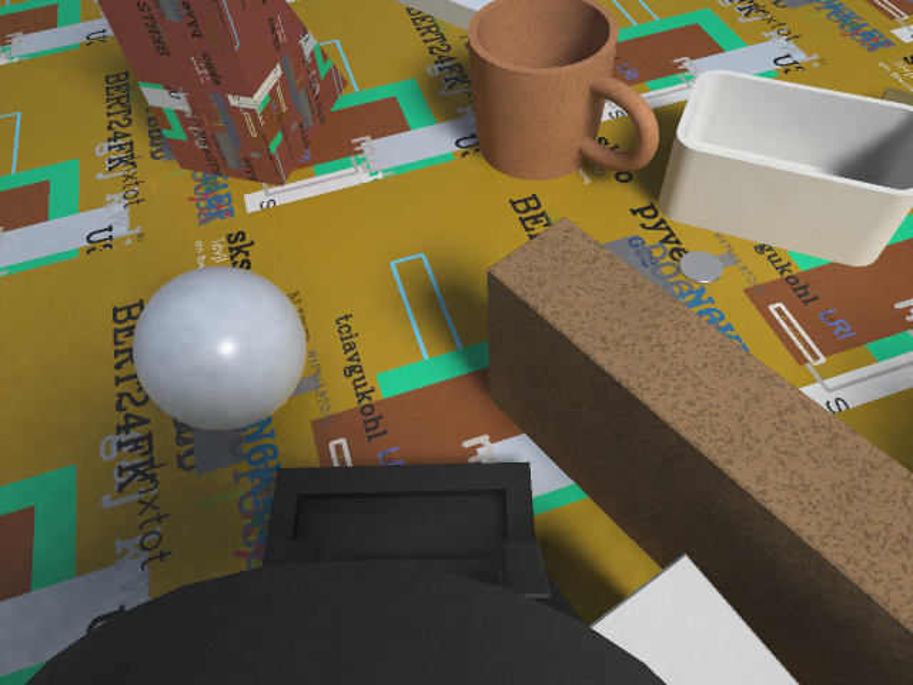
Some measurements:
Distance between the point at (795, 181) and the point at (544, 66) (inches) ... 6.2
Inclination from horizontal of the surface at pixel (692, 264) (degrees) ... 0
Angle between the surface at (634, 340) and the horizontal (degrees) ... 0
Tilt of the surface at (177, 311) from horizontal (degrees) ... 11
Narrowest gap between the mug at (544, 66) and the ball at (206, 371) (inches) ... 5.7
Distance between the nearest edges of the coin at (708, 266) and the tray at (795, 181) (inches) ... 0.7
